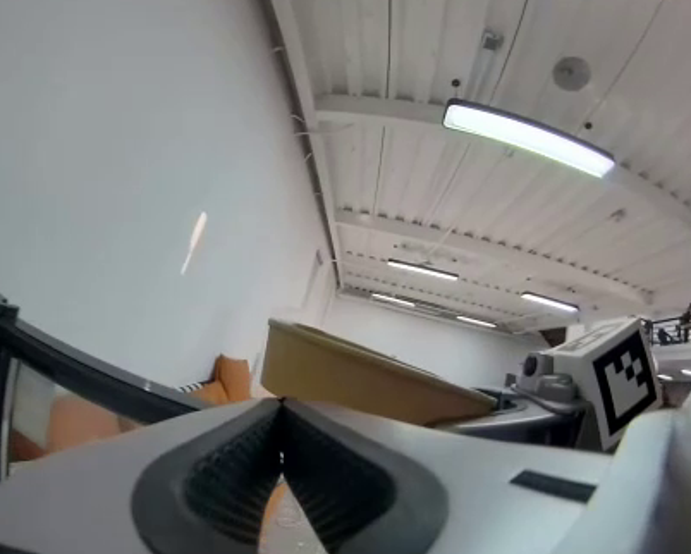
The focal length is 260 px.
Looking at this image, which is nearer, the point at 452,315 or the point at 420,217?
the point at 420,217

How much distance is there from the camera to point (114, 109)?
49.7 cm

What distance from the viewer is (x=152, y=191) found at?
75.0cm

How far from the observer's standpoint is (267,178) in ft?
5.579

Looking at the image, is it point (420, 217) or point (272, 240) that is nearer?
point (272, 240)

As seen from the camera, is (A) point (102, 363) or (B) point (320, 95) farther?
(B) point (320, 95)

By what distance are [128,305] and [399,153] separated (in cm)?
245.5

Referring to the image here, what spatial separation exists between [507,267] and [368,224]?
224.0cm

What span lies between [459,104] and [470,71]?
1.229ft

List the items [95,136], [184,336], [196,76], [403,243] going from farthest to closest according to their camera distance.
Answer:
[403,243], [184,336], [196,76], [95,136]

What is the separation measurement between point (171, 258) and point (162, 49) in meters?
0.843

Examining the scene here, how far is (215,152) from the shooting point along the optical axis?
1069mm

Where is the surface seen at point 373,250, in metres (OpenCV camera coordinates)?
(0.506, -0.468, 4.671)

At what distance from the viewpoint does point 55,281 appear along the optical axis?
440mm

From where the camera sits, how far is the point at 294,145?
6.851 feet

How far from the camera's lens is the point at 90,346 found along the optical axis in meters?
0.585

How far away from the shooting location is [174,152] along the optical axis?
81.0 cm

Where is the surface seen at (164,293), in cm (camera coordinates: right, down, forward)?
(-76.9, 7.5, 93.2)

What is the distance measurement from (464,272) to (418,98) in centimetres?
323.7

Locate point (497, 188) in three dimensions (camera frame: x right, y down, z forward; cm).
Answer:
(156.9, -86.7, 251.6)

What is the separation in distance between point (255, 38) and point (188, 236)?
3.984 feet

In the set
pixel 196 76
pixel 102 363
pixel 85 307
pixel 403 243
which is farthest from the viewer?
pixel 403 243

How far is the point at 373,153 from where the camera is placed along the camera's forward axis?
243.9 centimetres
